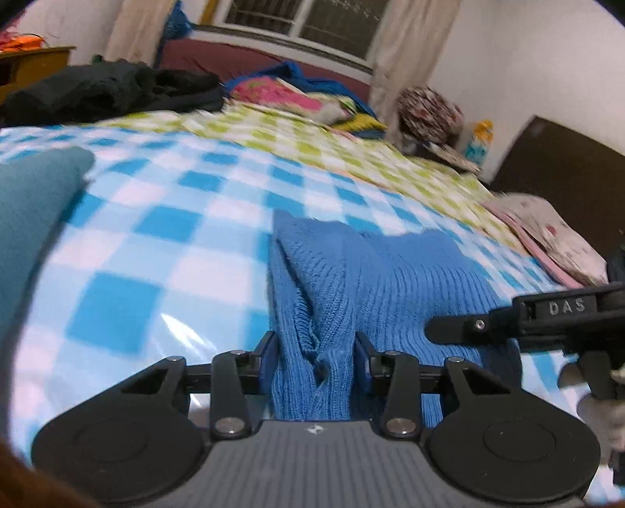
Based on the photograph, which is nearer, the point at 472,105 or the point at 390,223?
the point at 390,223

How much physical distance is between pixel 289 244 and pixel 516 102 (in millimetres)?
2059

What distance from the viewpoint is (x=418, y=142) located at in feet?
5.928

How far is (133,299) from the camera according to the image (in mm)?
158

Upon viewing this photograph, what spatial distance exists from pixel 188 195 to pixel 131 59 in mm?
2057

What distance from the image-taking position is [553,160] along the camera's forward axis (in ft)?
3.370

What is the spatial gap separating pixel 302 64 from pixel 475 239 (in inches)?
71.12

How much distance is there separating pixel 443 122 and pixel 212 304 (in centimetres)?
205.9

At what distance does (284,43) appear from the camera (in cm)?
166.6

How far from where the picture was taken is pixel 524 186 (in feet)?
3.915

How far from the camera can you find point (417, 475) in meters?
0.044

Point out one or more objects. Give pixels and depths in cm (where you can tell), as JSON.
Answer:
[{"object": "blue ribbed knit garment", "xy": [390, 274], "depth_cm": 20.4}, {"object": "green-checked sheet", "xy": [312, 145]}, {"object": "teal cloth", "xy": [31, 203]}, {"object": "blue-and-white checked blanket", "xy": [156, 234], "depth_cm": 21.7}]

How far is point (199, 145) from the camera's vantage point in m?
0.440

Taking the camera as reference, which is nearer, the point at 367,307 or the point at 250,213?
the point at 367,307

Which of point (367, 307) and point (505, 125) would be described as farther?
point (505, 125)

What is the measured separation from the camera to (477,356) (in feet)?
0.486

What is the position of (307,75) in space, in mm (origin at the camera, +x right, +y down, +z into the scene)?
(-55, -1356, 1683)

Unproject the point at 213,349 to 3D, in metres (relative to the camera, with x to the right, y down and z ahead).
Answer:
(-0.058, 0.044, 0.155)
